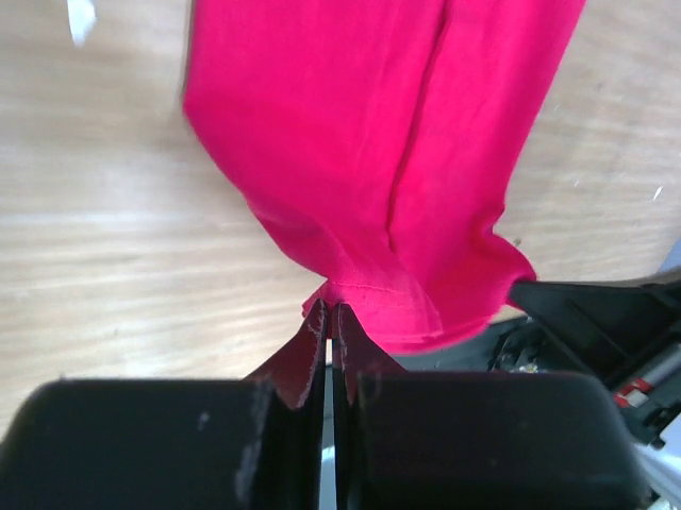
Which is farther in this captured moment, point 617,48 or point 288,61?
point 617,48

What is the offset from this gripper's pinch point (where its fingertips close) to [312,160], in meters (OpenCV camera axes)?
(-0.013, -0.072, 0.083)

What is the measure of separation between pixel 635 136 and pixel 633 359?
272 mm

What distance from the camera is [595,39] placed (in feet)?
1.02

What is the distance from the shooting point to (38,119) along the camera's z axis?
0.17 metres

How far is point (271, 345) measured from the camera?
29.9 cm

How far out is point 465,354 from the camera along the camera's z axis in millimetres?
449

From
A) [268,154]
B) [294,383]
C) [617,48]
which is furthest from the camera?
[617,48]

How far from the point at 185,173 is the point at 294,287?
0.11m

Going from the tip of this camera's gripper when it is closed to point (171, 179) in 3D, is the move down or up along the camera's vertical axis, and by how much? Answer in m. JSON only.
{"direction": "up", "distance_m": 0.057}

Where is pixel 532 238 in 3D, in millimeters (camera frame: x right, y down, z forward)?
(187, -18, 407)

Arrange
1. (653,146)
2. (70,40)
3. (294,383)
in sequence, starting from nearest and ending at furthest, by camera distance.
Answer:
(294,383) < (70,40) < (653,146)

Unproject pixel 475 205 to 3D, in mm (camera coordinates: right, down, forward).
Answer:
(101, -39, 315)

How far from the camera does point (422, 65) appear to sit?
0.802 feet

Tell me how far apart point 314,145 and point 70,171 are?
0.12m

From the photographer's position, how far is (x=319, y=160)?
23.6cm

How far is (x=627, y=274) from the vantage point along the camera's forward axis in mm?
590

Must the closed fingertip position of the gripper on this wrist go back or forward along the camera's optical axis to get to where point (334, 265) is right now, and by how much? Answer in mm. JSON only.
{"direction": "forward", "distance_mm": 28}

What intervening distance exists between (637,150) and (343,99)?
36.6cm

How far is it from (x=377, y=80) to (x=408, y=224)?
0.10 meters

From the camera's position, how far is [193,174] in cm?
21.0

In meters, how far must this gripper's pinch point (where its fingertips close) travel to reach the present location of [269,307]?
0.14

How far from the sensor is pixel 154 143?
0.19 m

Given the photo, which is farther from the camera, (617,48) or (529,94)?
(617,48)

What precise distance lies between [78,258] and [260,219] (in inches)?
3.54

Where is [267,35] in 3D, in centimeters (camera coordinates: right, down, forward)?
(-3.5, -10.4, 19.4)

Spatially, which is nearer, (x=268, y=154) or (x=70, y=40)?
(x=70, y=40)
